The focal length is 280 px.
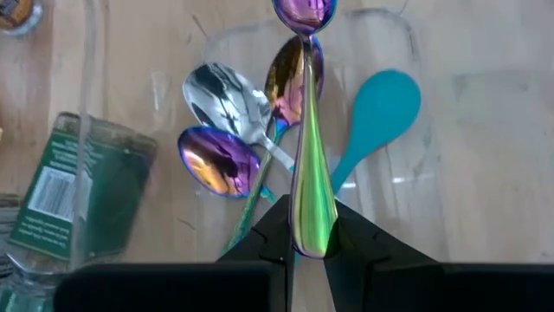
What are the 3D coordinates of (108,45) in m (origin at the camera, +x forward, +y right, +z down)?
(0.208, -0.127, -0.084)

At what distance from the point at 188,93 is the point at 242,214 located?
0.079 m

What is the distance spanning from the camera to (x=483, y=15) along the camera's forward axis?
17.5 centimetres

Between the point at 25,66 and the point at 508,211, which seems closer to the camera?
the point at 508,211

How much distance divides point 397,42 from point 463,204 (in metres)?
0.106

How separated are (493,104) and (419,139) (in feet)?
0.159

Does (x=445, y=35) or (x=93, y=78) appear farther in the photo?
(x=93, y=78)

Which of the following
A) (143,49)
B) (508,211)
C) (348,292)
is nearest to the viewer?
(348,292)

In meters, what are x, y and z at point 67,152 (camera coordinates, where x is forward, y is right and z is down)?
(0.149, -0.114, -0.003)

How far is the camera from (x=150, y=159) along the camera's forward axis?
0.182m

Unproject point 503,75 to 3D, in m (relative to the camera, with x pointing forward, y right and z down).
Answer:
(0.167, 0.136, -0.049)

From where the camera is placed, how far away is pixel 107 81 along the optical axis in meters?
0.203

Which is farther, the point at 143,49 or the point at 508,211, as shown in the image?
the point at 143,49

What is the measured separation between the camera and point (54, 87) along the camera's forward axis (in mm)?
208

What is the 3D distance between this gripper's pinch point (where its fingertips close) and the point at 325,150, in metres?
0.070

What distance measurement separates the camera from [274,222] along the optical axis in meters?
0.079

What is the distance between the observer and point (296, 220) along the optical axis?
79mm

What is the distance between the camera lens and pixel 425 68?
17.4 cm

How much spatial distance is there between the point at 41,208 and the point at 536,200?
26.7 cm

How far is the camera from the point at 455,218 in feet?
0.517

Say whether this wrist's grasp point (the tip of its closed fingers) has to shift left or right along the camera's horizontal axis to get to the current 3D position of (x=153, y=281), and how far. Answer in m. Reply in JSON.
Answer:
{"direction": "left", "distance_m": 0.026}

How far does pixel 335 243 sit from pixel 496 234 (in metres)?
0.131

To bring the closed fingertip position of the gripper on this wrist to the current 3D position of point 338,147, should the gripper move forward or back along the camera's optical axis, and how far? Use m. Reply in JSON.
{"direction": "forward", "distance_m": 0.063}

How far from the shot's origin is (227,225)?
173 millimetres

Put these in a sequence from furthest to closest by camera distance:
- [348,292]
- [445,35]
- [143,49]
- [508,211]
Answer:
1. [143,49]
2. [445,35]
3. [508,211]
4. [348,292]

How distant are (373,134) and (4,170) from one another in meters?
0.257

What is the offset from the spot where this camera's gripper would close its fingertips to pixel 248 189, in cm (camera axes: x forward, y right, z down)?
(5.6, -2.8, 0.0)
